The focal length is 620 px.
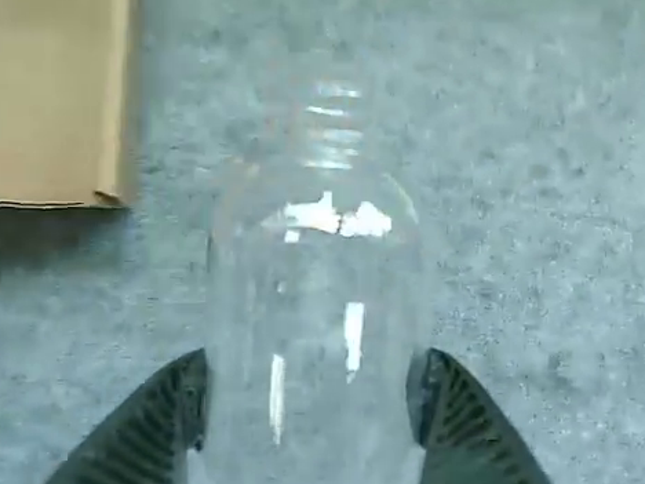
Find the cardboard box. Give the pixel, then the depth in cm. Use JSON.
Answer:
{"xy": [0, 72], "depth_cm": 22.1}

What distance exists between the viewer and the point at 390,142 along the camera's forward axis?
0.239m

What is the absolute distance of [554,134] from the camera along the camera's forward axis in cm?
24.8

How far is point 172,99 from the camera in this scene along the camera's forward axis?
9.02 inches

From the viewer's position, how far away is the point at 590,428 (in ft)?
0.801

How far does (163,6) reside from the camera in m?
0.231

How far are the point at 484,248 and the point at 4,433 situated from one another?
0.611 feet

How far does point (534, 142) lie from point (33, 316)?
0.650 feet

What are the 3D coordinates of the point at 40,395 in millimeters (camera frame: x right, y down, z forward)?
(-99, 54, 218)

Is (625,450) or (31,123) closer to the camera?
(31,123)

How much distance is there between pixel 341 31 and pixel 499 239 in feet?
0.331

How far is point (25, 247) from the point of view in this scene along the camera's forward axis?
22.0 centimetres

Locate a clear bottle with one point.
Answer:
(313,293)

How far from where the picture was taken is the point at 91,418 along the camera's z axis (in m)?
0.220

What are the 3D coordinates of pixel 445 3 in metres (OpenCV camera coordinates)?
(0.048, -0.093, 0.245)

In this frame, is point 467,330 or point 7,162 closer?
point 7,162

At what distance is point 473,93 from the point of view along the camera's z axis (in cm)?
24.4

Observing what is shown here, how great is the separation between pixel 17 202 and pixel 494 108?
174 millimetres

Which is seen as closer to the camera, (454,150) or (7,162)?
(7,162)
